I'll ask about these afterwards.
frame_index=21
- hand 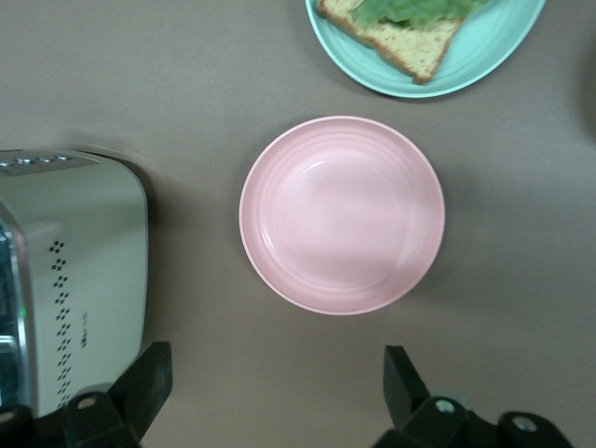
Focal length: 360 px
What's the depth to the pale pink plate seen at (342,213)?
37.0 centimetres, roughly.
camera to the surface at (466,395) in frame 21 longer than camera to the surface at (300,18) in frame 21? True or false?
true
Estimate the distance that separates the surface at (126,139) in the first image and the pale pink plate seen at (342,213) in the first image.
About 23.6 centimetres.
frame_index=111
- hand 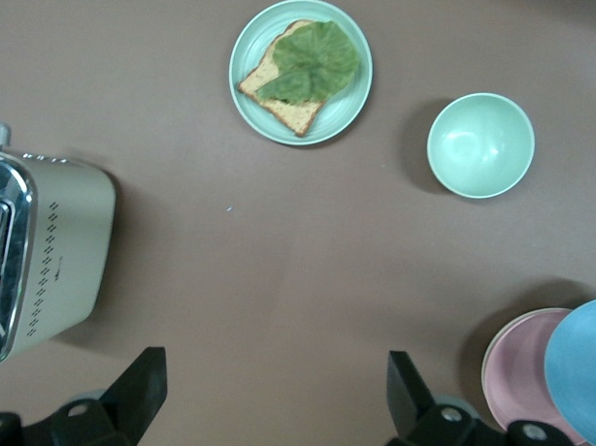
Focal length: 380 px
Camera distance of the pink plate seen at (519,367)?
Maybe 52.4 centimetres.
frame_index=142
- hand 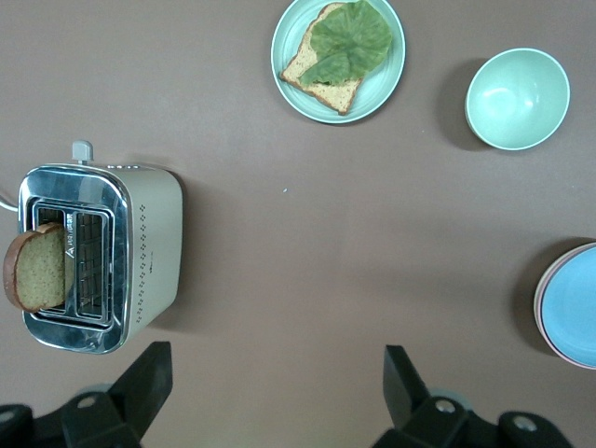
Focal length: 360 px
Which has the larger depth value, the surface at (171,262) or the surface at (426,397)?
Farther: the surface at (171,262)
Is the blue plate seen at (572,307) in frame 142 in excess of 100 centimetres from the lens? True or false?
false
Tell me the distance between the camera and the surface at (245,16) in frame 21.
I'd say 33.2 centimetres.
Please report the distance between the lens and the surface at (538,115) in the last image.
About 52.2 centimetres from the camera.
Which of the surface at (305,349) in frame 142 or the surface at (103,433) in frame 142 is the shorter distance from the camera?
The surface at (103,433) in frame 142.
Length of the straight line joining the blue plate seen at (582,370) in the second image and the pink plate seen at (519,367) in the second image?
Close to 7.3 centimetres.
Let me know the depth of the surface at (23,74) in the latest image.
It's 60.3 centimetres away.
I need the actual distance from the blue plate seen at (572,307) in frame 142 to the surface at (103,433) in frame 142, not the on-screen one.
They're about 67.1 centimetres apart.
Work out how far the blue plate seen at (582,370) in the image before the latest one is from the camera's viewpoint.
About 47.1 centimetres.
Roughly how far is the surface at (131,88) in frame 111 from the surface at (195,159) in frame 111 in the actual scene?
Approximately 14.3 centimetres.
